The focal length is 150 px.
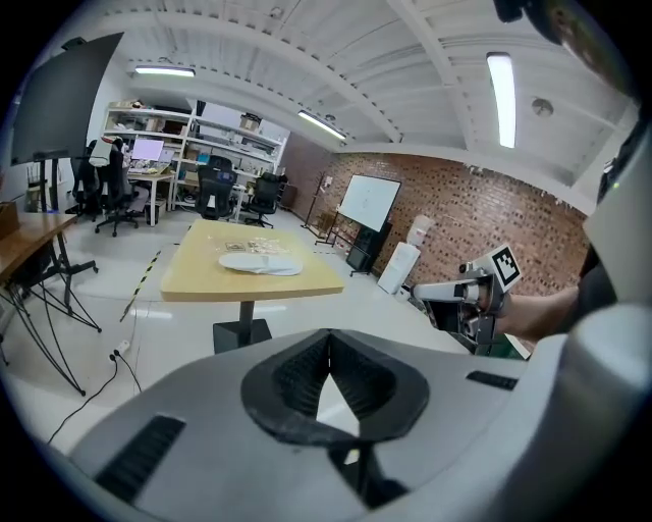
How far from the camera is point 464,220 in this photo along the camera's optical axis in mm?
1807

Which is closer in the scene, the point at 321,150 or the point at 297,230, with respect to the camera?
the point at 297,230

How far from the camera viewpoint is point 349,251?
3021 millimetres

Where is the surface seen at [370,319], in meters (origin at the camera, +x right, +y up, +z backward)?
(0.508, -0.761, -1.685)

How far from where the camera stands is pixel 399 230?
2.65 metres

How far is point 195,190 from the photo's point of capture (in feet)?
8.77

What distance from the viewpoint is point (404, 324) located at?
1.80m

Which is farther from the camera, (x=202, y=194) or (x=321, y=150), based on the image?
(x=321, y=150)

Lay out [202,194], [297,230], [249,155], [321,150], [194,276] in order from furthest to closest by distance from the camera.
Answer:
[321,150] > [297,230] > [249,155] > [202,194] > [194,276]

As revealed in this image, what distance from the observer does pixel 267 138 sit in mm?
2610

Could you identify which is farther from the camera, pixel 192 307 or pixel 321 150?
pixel 321 150

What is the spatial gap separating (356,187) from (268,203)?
6.220 ft

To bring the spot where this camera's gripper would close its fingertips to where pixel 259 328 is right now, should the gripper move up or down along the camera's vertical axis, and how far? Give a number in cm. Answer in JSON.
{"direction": "down", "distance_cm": 50.4}

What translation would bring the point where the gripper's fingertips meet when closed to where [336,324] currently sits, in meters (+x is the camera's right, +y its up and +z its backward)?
(0.088, -0.640, -1.330)

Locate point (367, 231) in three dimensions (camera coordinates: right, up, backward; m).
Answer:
(0.736, 0.417, -2.740)

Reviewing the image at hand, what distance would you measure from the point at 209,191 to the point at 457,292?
2423 mm

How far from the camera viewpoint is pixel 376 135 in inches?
121.19

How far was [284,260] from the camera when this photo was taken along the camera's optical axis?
57.6cm

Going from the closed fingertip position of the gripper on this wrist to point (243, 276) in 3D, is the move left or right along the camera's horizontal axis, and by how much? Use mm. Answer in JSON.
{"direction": "left", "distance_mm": 263}

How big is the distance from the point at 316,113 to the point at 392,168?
88.27 inches

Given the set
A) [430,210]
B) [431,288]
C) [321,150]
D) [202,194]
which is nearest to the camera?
[431,288]

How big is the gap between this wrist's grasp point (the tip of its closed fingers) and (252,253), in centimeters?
58.2

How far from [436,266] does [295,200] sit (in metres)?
5.28

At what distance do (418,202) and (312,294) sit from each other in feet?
8.82

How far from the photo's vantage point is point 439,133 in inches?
75.83

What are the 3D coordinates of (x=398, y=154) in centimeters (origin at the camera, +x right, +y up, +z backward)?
(146.3, 204.5, -264.1)

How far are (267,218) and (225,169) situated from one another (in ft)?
7.46
